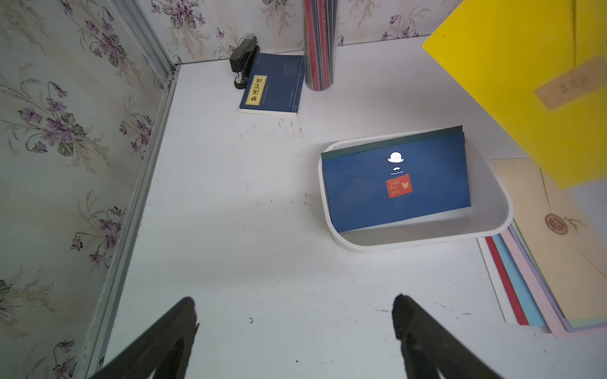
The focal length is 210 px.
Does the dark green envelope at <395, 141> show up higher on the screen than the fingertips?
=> Yes
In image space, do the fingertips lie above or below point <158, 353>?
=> Above
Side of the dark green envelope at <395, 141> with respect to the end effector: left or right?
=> Right
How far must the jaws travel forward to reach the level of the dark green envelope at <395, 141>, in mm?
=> 236 millimeters
